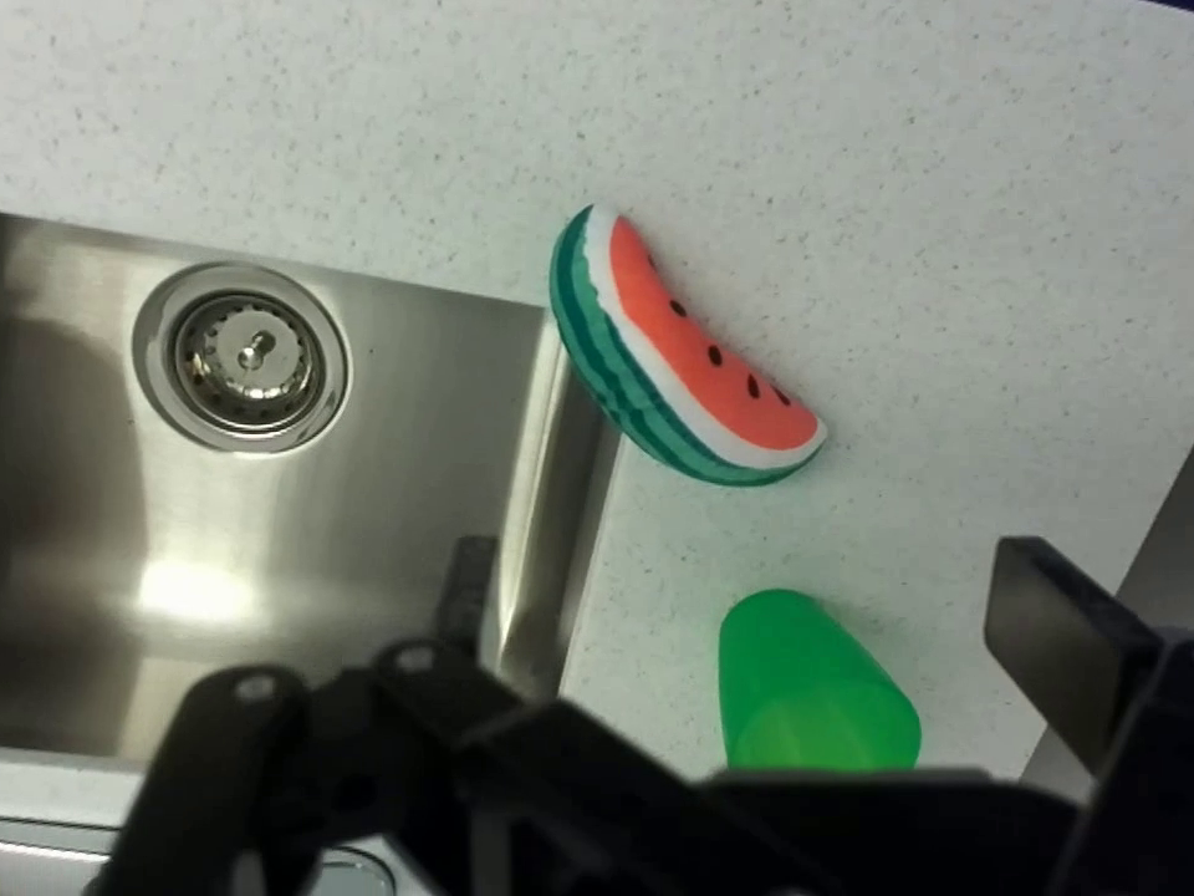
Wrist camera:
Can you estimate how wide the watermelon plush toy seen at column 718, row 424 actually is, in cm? 4.6
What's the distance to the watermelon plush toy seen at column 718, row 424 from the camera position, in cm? 33.1
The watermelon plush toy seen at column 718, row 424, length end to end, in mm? 120
